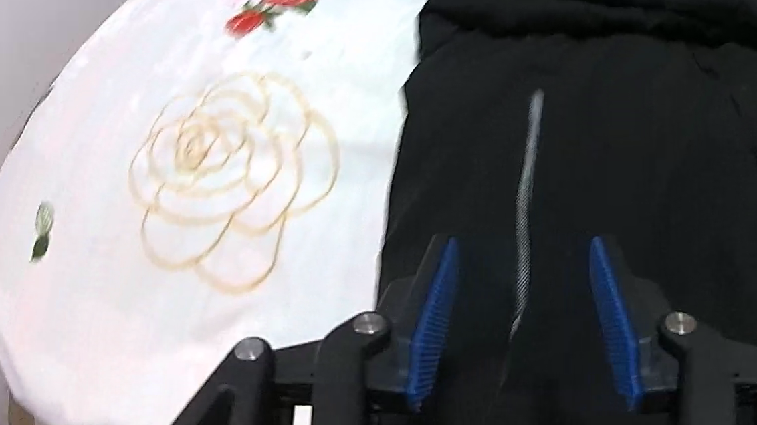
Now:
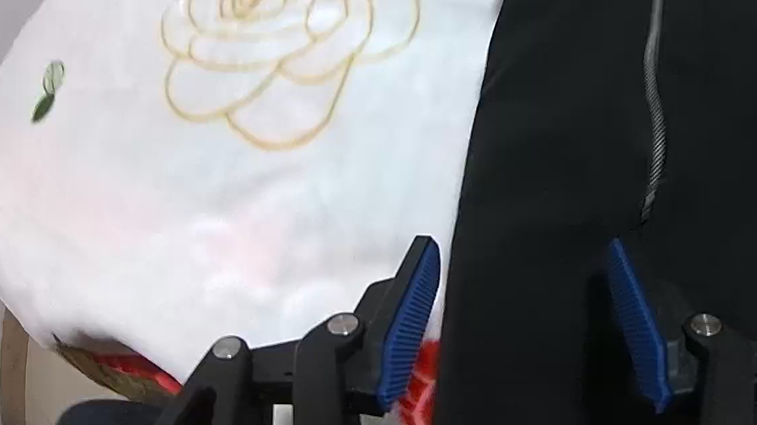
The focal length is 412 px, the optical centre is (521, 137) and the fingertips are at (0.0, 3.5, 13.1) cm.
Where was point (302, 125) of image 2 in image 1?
[254, 272]
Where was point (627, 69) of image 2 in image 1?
[501, 210]
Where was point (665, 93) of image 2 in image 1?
[535, 228]
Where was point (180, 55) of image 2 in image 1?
[150, 206]
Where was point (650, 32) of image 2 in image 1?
[523, 169]
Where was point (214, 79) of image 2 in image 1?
[180, 230]
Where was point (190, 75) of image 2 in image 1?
[161, 226]
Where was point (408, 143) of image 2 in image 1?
[335, 284]
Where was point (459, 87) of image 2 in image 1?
[370, 234]
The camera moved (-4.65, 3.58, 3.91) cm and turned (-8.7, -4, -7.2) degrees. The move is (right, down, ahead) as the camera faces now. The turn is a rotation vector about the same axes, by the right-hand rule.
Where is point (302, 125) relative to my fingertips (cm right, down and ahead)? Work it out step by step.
Same point in image 1: (254, 272)
Lens distortion: too large to triangulate
Depth by eye ≈ 18.3 cm
Right of the camera ≈ -10.8 cm
Down from the camera ≈ -0.6 cm
Offset = (right, down, depth) - fingertips = (-10.8, -0.6, 18.3) - (0.0, 3.5, 13.1) = (-10.8, -4.1, 5.2) cm
Would the fingertips close on that exact spot? no
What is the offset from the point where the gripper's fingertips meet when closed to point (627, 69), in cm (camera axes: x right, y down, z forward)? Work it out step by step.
Same point in image 1: (501, 210)
Lens distortion: small
Corrected for the turn = (501, 210) rotated by (8.7, 4, 7.2) degrees = (525, 146)
Shift in x = 525 - 627 = -102 px
Pixels from centre = 525 - 521 = 4 px
Depth = (focal length * move right - pixels from centre * move ahead) / shift = (412 * (-4.65) - 4 * 3.91) / (-102) = (-1915.8 - 15.64) / (-102) = -1931.44 / (-102) = 18.9 cm
Right of the camera ≈ 5.1 cm
Down from the camera ≈ -3.3 cm
Offset = (right, down, depth) - fingertips = (5.1, -3.3, 18.9) - (0.0, 3.5, 13.1) = (5.1, -6.8, 5.8) cm
Would the fingertips close on that exact spot? no
